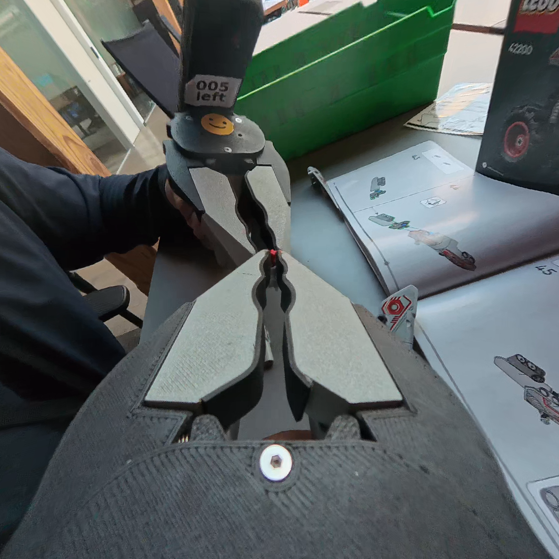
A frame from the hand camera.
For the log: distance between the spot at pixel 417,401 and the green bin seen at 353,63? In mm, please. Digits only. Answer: 372
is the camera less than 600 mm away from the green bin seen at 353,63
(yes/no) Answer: yes
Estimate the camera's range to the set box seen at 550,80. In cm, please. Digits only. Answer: 16.7
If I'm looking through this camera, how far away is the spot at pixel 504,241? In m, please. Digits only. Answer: 0.183
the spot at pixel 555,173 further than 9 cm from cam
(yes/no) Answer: yes
